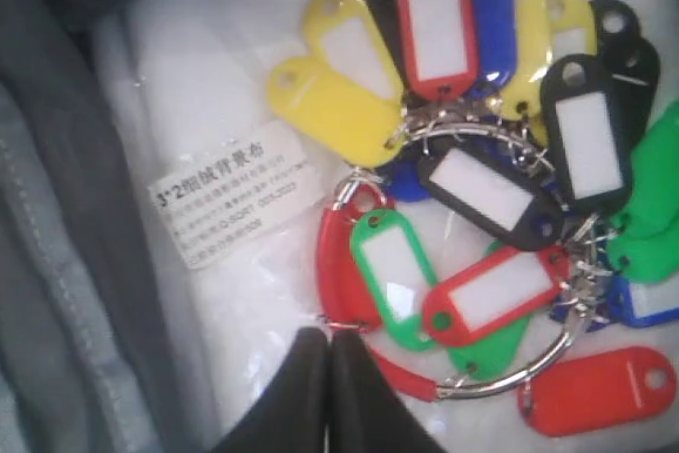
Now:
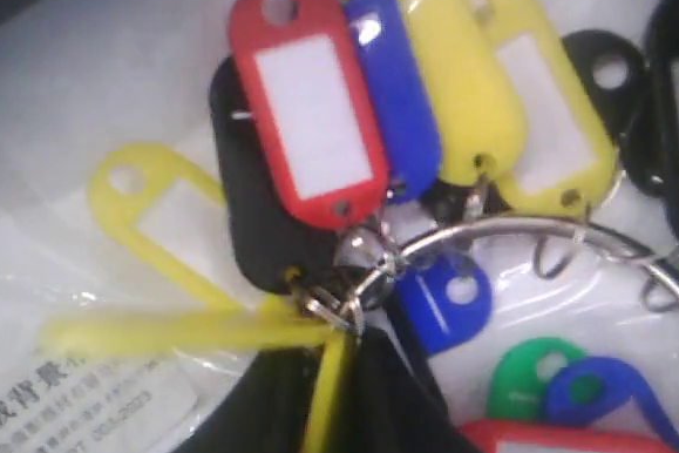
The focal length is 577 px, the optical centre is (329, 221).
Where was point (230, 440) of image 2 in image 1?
on the gripper
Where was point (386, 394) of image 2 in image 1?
on the gripper
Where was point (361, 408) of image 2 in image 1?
on the gripper
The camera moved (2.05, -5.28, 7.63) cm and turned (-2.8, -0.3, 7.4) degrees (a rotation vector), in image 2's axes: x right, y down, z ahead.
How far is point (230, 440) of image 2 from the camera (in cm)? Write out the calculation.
In image 1: it moves with the camera, so can't triangulate
Depth: about 7.6 cm
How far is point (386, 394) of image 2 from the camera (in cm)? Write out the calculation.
In image 1: it moves with the camera, so can't triangulate
Depth: about 9.0 cm
